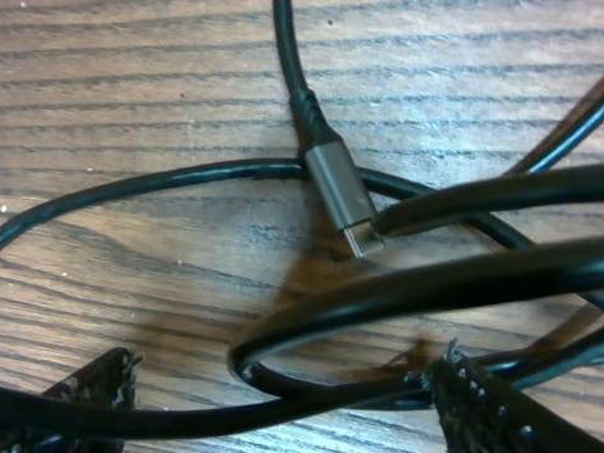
The real-world distance between point (589,404) and the grey USB-C plug @ (341,200) is approximately 8.4 cm.
The camera sees the grey USB-C plug @ (341,200) at a depth of 9.9 cm.
Point (395,391) lies at roughly 10.7 cm from the camera.
The distance from the camera to point (137,210) comes out to 11.5 cm.
